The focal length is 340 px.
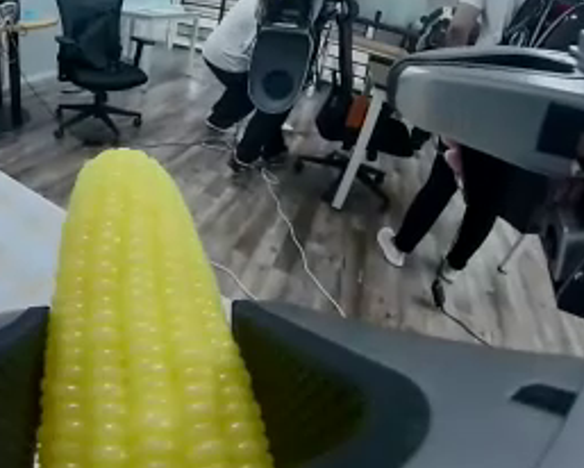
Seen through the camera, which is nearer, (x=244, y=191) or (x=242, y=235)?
(x=242, y=235)

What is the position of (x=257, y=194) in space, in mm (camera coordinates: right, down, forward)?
(-182, -218, 1972)

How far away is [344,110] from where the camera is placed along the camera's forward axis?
6.262 ft

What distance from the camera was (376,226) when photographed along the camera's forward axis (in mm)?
2133

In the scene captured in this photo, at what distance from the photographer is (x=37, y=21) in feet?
4.24

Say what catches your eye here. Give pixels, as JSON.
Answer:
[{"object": "corn cob", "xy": [146, 432]}]

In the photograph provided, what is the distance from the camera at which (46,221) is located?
13.24 inches

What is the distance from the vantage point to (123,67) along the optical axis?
1.77 metres

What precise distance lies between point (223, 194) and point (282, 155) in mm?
739

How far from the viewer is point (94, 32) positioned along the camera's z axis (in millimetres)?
1561

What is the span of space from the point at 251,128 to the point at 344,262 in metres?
0.93

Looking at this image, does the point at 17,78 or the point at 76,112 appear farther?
the point at 76,112

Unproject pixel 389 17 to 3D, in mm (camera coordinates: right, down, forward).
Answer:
(1442, -2611, 4139)

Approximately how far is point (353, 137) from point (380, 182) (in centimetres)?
61.0

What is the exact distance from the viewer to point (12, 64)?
1.38 meters

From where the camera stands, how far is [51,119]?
1799 millimetres

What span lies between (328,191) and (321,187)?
0.07 metres
